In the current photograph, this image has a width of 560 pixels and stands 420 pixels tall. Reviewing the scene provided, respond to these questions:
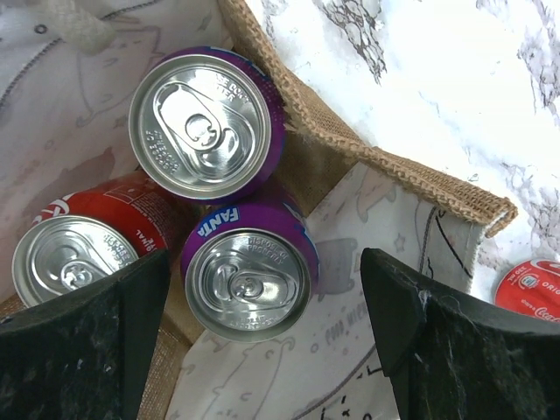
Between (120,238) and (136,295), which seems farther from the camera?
(120,238)

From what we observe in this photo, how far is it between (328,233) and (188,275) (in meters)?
0.089

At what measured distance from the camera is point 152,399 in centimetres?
20.8

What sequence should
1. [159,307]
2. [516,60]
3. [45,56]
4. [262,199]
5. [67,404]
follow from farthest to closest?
[516,60], [262,199], [159,307], [45,56], [67,404]

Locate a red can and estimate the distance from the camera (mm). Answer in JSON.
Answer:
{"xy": [79, 254], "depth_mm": 137}

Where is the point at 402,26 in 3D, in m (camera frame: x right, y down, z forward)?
(0.081, -0.124, 0.229)

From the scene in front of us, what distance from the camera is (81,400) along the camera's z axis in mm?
80

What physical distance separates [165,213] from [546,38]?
0.277 metres

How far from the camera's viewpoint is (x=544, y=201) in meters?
0.266

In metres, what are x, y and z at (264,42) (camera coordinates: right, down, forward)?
(-0.004, -0.044, 0.089)

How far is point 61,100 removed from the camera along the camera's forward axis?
0.442 feet

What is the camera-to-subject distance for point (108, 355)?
92 mm

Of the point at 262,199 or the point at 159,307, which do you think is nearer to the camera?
the point at 159,307

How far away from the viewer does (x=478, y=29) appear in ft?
0.761

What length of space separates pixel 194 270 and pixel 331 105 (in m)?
0.155

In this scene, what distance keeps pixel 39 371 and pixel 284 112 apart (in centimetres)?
10.8

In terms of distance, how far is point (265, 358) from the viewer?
0.180 meters

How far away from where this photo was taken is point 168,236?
15.7 cm
